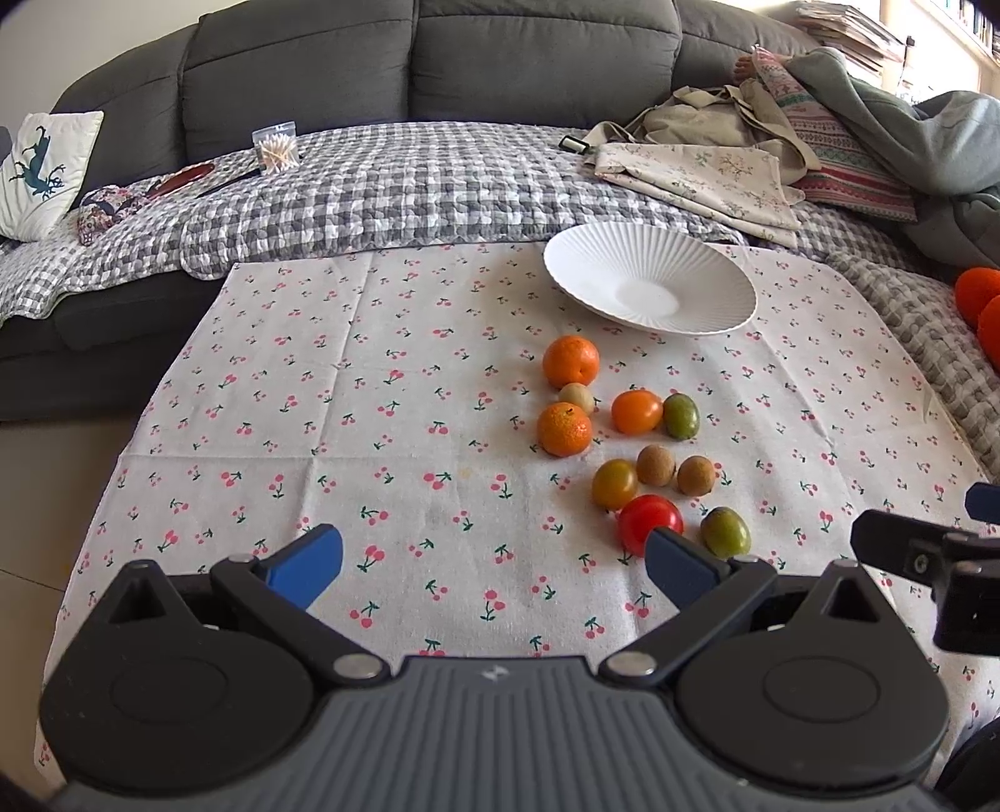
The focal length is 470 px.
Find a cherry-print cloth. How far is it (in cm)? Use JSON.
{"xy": [373, 393], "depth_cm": 35.9}
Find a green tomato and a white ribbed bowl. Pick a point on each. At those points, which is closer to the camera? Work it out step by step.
Green tomato: at (682, 421), depth ≈ 31.5 cm
White ribbed bowl: at (647, 277), depth ≈ 46.9 cm
Compare the depths: 31.5 < 46.9
Closer: green tomato
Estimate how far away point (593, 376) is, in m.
0.350
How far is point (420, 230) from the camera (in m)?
0.510
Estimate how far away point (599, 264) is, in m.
0.464
